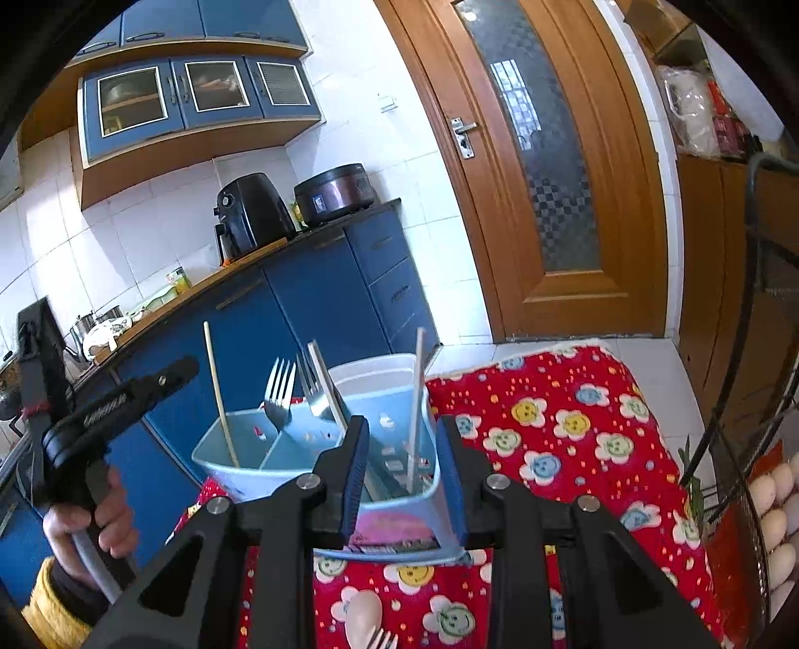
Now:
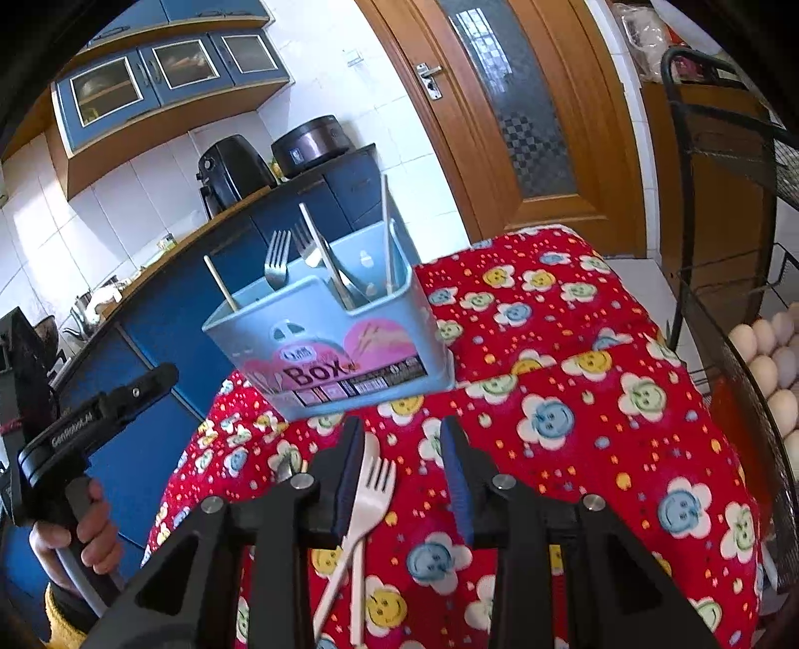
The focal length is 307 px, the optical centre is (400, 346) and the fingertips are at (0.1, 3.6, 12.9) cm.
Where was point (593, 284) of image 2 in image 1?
[630, 438]
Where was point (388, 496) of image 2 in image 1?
out of view
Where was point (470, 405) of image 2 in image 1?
[483, 590]
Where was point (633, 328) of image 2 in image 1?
[663, 500]
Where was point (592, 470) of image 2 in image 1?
out of view
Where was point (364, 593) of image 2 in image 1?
out of view
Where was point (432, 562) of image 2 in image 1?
out of view
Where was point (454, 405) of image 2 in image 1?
[466, 586]
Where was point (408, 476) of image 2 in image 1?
[410, 645]
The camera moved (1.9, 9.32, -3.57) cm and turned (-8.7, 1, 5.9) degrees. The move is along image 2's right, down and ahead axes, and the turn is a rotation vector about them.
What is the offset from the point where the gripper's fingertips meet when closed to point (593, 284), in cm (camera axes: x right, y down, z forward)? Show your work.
In image 1: (630, 438)
Lens distortion: too large to triangulate
Estimated depth ~ 26.6 cm
Right of the camera ~ 19.9 cm
Down from the camera ~ -6.4 cm
Offset = (right, down, depth) - fingertips = (19.9, -6.4, 26.6) - (0.1, 3.6, 12.9) = (19.8, -10.0, 13.7) cm
Would the fingertips close on that exact spot? no
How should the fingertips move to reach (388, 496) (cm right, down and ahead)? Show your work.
In image 1: out of view, so can't triangulate
Estimated depth ~ 19.1 cm
Right of the camera ~ -0.8 cm
Down from the camera ~ 10.2 cm
Offset = (right, down, depth) - fingertips = (-0.8, 10.2, 19.1) - (0.1, 3.6, 12.9) = (-0.9, 6.6, 6.2) cm
Would the fingertips close on that exact spot? no
